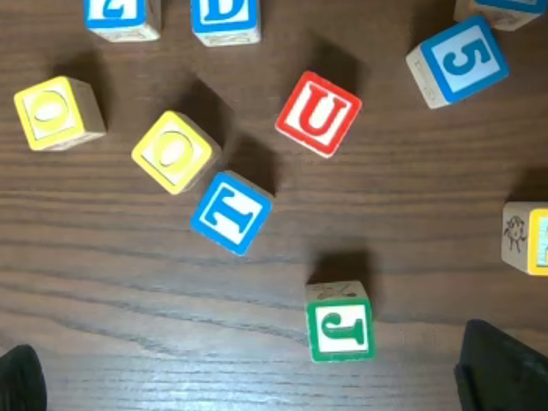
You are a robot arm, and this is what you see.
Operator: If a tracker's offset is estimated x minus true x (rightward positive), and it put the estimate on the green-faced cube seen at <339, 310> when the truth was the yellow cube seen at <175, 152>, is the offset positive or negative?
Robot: positive
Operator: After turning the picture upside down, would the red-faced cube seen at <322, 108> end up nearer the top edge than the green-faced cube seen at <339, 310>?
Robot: no
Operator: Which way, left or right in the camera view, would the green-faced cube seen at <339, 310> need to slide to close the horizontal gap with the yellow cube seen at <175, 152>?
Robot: left
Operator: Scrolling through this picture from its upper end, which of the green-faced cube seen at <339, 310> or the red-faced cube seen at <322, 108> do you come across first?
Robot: the red-faced cube
